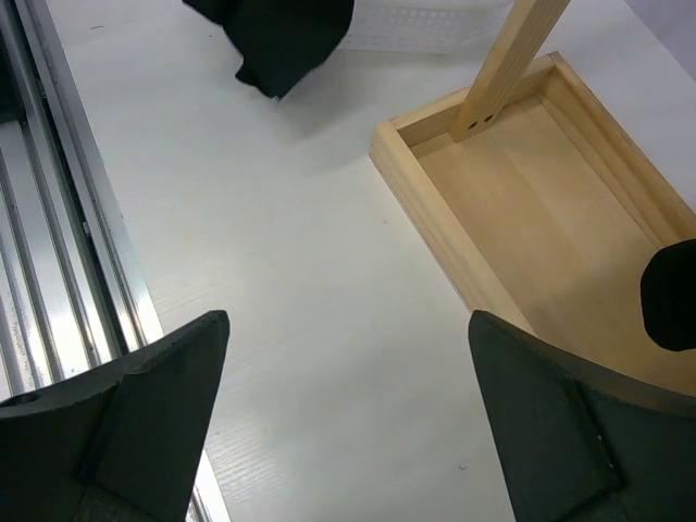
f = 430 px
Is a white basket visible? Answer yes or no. yes
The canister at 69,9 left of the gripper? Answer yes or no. canister not visible
